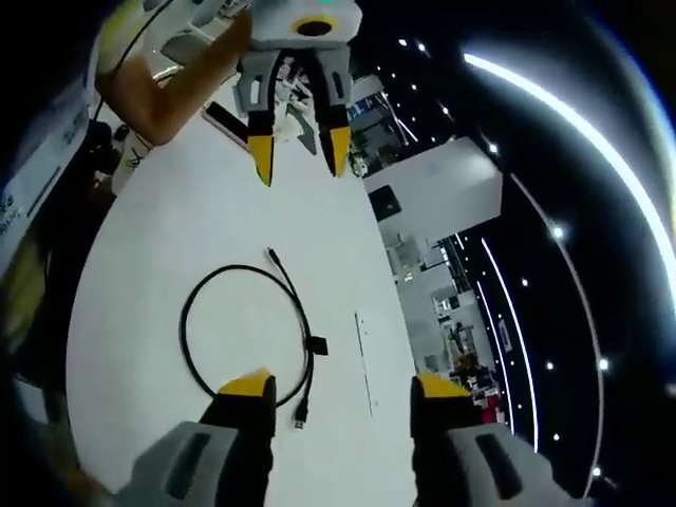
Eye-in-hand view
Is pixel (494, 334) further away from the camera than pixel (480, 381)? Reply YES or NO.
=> YES
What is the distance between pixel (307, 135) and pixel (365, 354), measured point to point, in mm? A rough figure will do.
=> Approximately 890 mm
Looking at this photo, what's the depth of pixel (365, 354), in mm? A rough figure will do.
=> Approximately 586 mm
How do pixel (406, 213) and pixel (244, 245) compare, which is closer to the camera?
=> Pixel (244, 245)
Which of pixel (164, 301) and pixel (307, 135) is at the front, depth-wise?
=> Pixel (164, 301)
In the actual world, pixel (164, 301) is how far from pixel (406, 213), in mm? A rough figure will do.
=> Approximately 3217 mm
